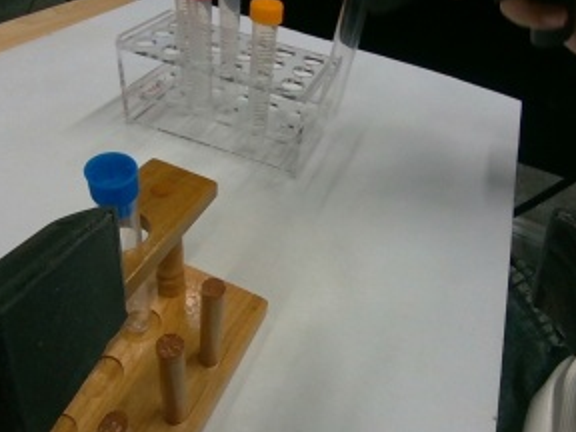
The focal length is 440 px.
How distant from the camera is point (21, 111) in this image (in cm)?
36.0

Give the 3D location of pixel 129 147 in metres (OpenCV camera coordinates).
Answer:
(-0.126, -0.055, 0.344)

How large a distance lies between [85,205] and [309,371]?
184 mm

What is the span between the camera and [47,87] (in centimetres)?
39.2

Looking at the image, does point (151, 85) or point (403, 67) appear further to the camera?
point (403, 67)

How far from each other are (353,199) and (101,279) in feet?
0.89

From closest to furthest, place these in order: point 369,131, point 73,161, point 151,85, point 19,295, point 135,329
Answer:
1. point 19,295
2. point 135,329
3. point 73,161
4. point 151,85
5. point 369,131

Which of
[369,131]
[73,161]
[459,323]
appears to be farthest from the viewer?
[369,131]

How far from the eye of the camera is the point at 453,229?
1.058 ft

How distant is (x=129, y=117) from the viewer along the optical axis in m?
0.36

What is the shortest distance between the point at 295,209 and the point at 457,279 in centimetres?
12.0

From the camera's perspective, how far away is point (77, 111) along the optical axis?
0.37 m

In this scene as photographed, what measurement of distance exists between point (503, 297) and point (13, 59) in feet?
1.58

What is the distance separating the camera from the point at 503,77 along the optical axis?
0.90m

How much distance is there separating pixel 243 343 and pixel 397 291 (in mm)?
107

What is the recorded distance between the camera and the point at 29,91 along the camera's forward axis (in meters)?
0.38

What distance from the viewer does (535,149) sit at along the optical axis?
1214 mm

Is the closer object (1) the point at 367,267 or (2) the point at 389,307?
(2) the point at 389,307

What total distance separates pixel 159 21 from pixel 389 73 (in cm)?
27.3

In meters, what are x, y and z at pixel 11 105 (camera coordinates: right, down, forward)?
(-0.235, -0.094, 0.365)

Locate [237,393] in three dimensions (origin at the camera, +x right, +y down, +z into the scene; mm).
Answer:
(-25, 87, 215)

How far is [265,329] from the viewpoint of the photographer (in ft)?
0.80

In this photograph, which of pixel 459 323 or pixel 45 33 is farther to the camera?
pixel 45 33
